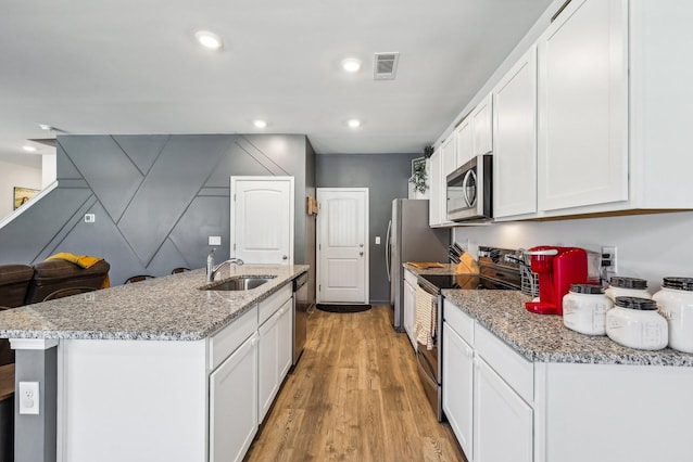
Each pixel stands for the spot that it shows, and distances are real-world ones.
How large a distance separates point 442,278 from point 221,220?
328cm

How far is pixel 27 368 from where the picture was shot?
3.80 ft

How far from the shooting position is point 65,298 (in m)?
1.64

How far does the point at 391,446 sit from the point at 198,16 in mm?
2905

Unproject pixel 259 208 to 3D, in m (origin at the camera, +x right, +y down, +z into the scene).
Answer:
(-1.23, -0.31, 4.46)

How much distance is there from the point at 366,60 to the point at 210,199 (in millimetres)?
3030

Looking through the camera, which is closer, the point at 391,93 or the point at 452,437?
the point at 452,437

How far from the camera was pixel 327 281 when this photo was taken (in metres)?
5.35

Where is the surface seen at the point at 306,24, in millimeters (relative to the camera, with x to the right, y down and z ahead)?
(-261, -1363, 2090)

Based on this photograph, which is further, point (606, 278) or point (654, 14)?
point (606, 278)

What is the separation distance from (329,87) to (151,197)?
125 inches

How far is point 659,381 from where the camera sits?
0.97m

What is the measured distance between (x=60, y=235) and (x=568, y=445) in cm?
599

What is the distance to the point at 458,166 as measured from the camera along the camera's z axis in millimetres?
2739

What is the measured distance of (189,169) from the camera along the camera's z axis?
448 centimetres

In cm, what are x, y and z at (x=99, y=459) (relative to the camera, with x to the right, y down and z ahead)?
(-94, 87, 120)

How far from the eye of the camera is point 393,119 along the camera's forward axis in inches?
149

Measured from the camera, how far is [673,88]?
3.19ft

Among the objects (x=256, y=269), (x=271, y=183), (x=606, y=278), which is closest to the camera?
(x=606, y=278)

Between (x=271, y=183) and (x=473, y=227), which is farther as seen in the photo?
(x=271, y=183)

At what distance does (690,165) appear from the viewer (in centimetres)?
98

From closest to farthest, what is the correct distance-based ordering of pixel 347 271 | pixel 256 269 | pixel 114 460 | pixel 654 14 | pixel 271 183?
pixel 654 14
pixel 114 460
pixel 256 269
pixel 271 183
pixel 347 271

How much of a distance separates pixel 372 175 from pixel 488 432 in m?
4.37
